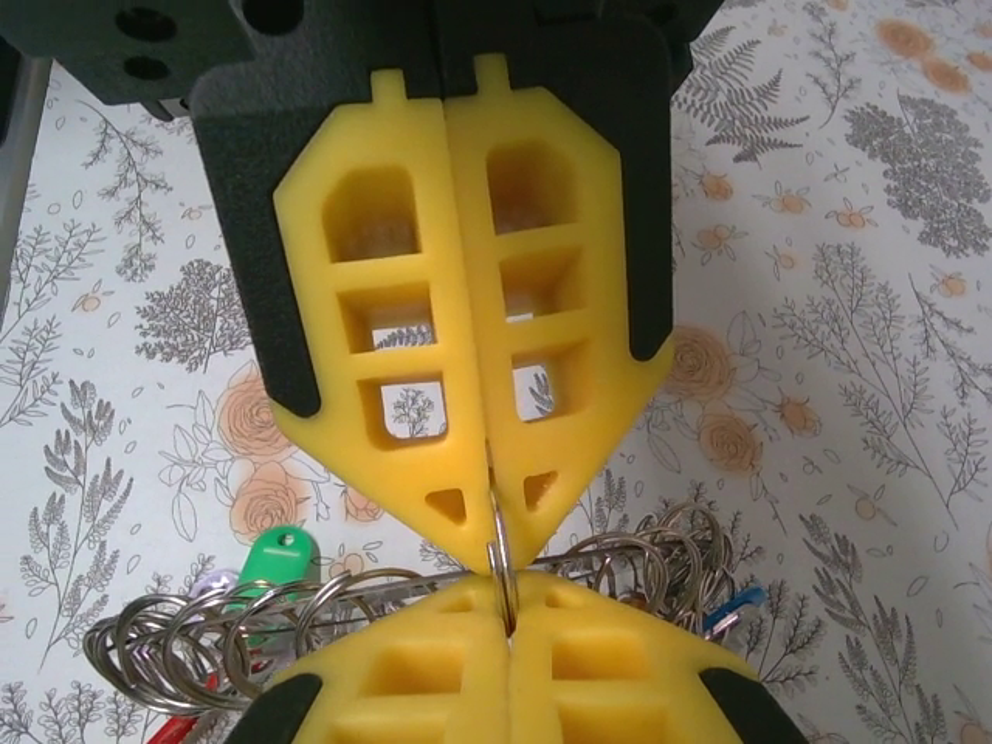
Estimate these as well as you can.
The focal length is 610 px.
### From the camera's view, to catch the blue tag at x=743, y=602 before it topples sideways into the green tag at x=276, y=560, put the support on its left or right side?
Left.

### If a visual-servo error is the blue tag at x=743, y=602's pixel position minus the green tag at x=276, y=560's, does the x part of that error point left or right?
Right.

